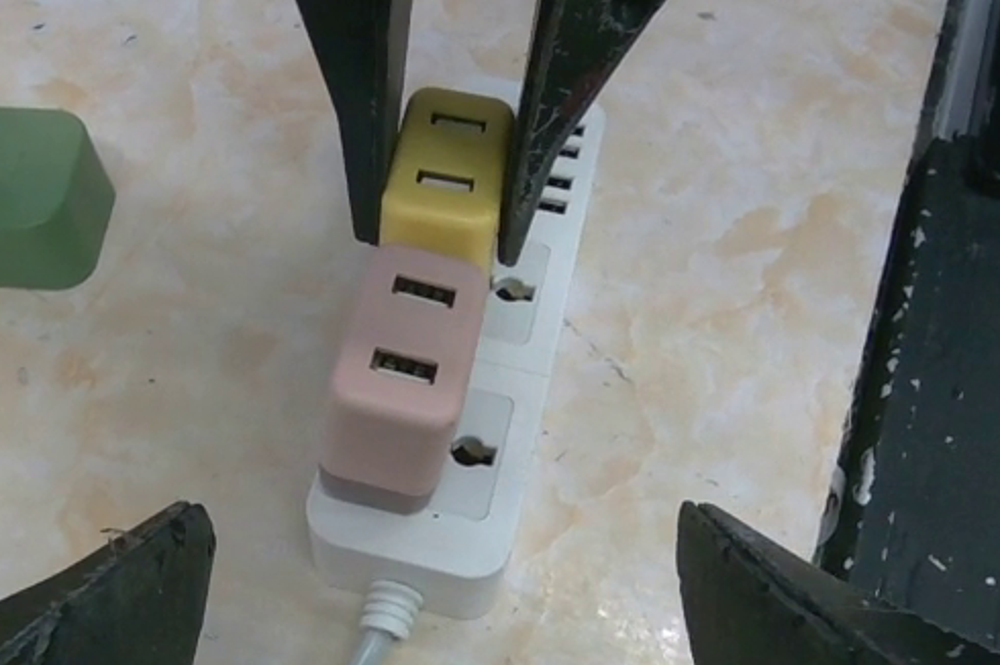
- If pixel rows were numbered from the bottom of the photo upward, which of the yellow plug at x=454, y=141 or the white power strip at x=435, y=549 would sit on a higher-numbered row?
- The yellow plug
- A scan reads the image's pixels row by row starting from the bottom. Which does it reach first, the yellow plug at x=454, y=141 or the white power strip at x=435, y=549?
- The white power strip
